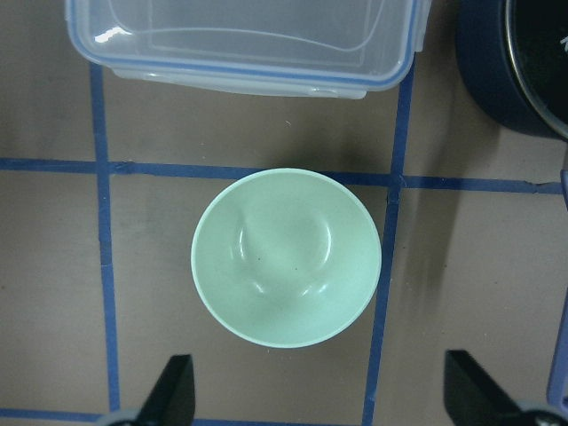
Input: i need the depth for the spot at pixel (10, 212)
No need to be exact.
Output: 34 cm
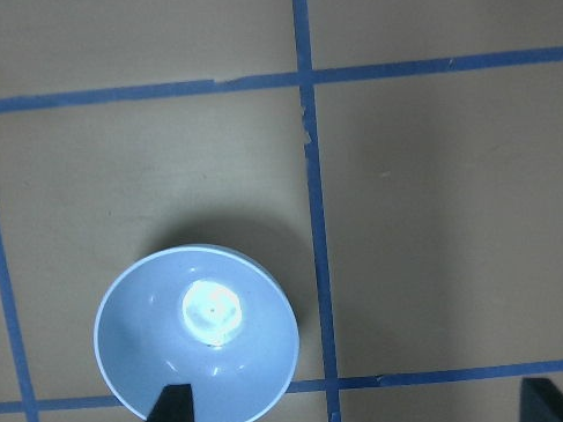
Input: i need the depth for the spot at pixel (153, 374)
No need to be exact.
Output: 42 cm
